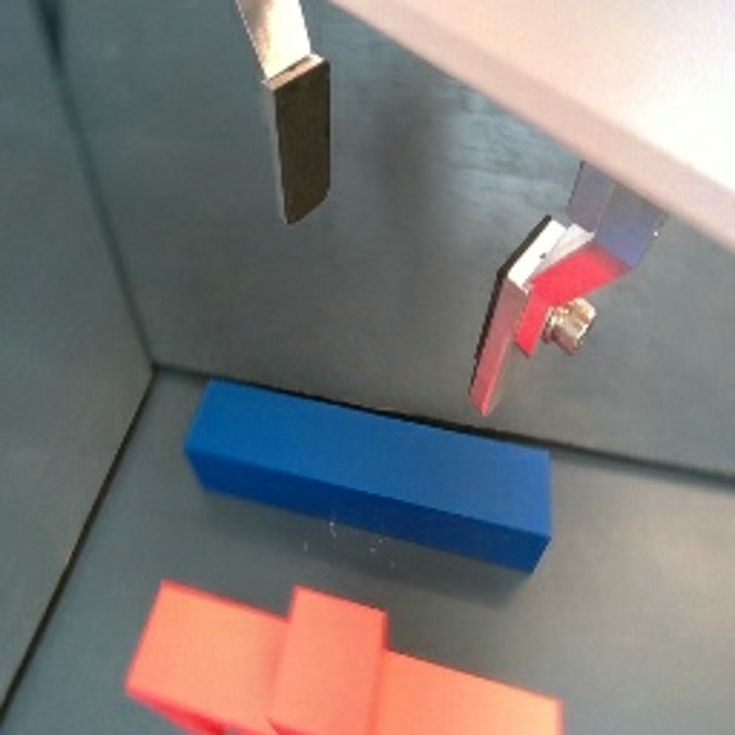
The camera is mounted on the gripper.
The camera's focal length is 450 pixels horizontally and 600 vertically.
By what amount is the spot at pixel (84, 403) deeper than the spot at pixel (503, 633)?
Answer: About 43 millimeters.
I need to know which is nearer the camera, the spot at pixel (345, 76) or the spot at pixel (581, 667).
Answer: The spot at pixel (581, 667), I think.
Tell me the distance from the viewpoint to the spot at pixel (76, 509).
Answer: About 260 millimeters from the camera.
Along the viewing direction, how far away is the spot at pixel (205, 615)?
Answer: 178 millimeters or so.
